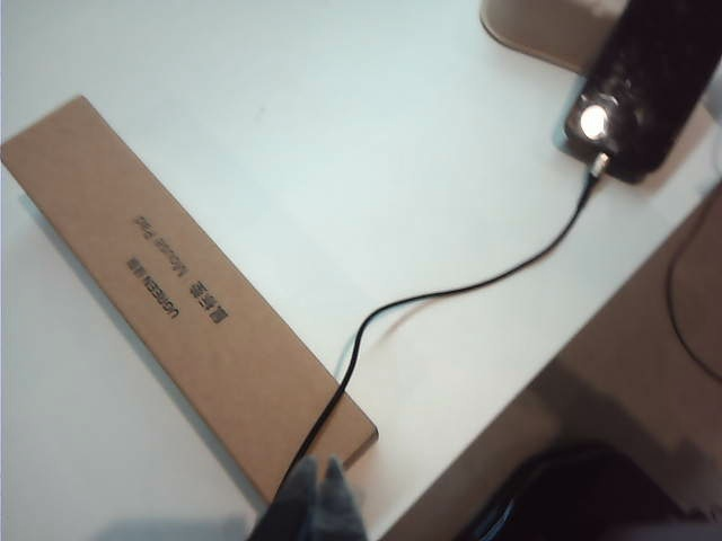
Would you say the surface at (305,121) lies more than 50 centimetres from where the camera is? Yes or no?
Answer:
no
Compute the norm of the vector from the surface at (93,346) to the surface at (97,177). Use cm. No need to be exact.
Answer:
12 centimetres
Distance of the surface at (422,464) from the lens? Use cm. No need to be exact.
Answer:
33 centimetres
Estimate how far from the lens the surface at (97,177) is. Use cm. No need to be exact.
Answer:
32 centimetres
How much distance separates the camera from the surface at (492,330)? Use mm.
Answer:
368 millimetres
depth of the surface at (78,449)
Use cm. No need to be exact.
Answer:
33 centimetres
